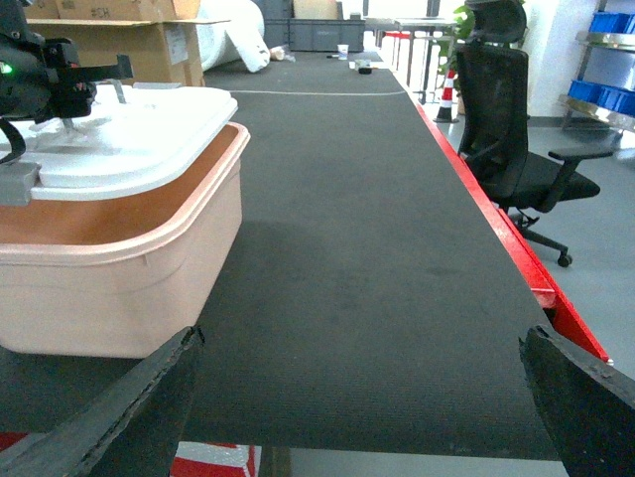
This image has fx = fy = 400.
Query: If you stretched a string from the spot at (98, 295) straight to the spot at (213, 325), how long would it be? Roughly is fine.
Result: Looks like 5 in.
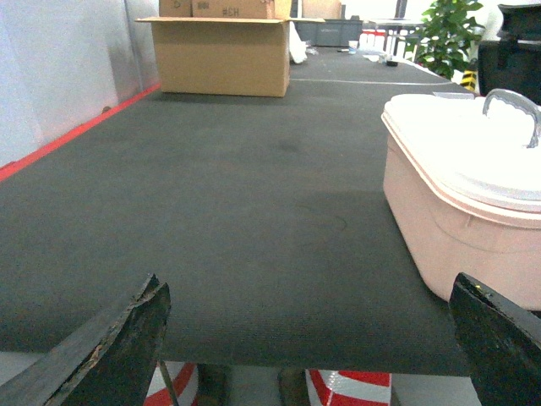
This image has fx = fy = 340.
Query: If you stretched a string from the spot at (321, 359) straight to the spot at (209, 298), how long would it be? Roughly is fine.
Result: Looks like 6 in.
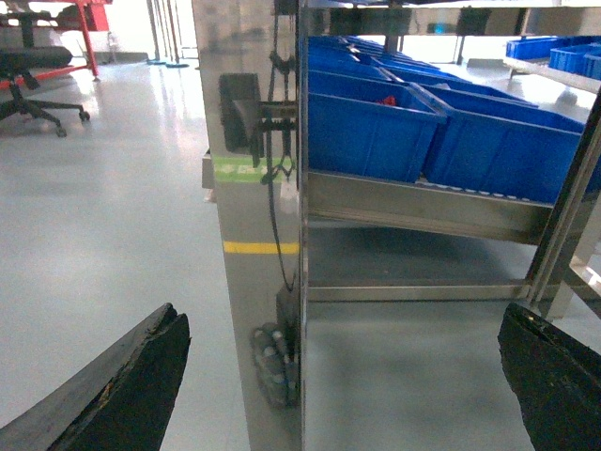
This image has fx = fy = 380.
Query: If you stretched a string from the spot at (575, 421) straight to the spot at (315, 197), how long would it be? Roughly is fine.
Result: Looks like 30 in.
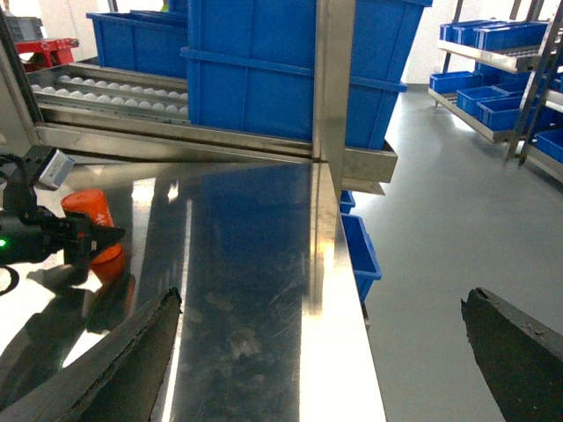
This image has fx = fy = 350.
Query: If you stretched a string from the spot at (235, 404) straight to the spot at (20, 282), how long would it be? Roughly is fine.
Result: Looks like 12 in.
